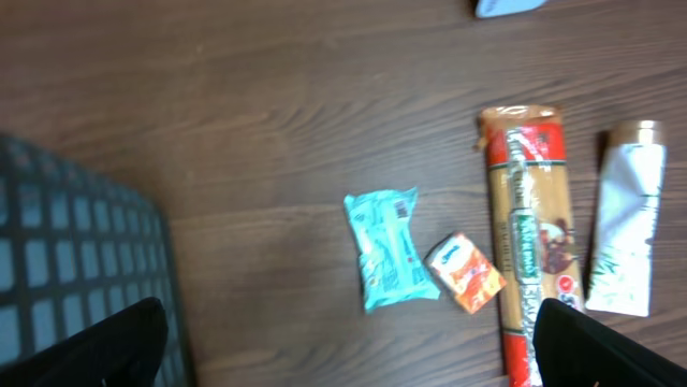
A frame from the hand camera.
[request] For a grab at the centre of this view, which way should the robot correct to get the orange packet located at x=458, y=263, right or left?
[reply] Right.
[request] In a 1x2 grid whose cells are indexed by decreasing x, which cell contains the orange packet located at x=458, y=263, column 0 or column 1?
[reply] Column 0.
